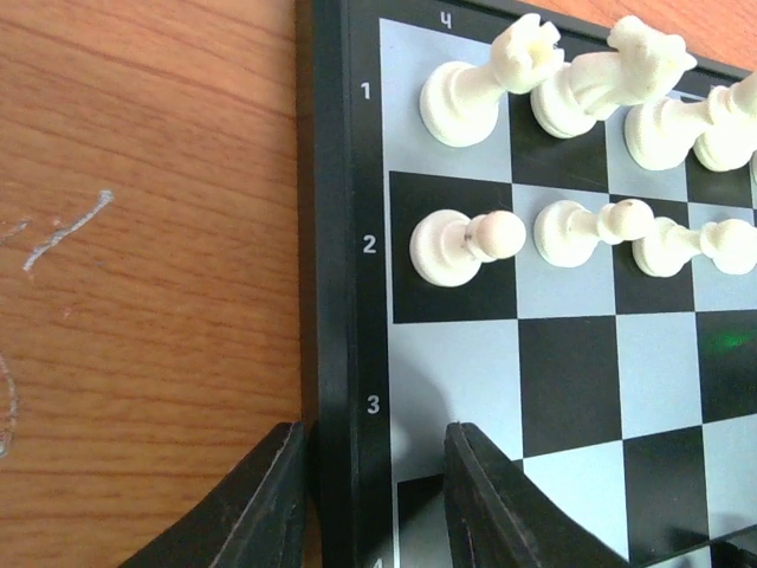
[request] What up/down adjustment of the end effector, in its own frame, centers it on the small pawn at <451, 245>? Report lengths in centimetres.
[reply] It's 3.7 centimetres up in the gripper's frame.
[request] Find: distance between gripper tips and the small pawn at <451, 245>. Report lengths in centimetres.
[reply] Something like 4.6 centimetres.
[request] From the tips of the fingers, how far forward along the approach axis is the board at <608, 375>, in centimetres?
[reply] I'd say 2.9 centimetres.
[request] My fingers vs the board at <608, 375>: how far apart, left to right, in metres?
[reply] It's 0.061 metres to the right.
